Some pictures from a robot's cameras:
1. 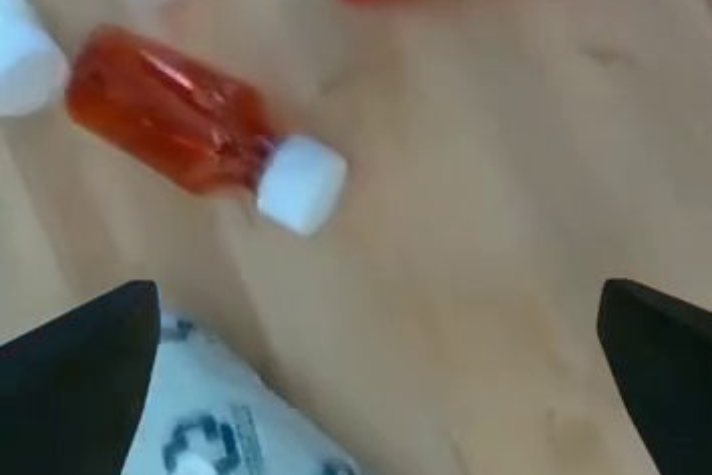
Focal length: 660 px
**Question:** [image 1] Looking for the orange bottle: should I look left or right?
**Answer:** Left

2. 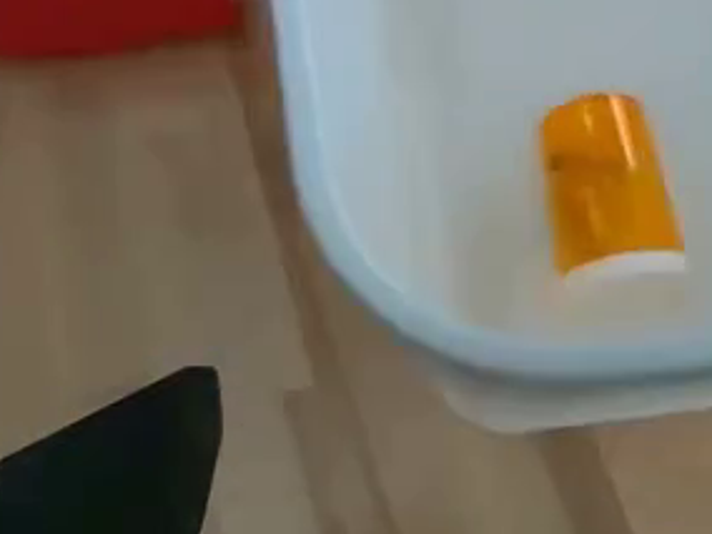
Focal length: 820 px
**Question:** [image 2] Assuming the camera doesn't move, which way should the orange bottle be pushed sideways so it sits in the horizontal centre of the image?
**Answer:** Left

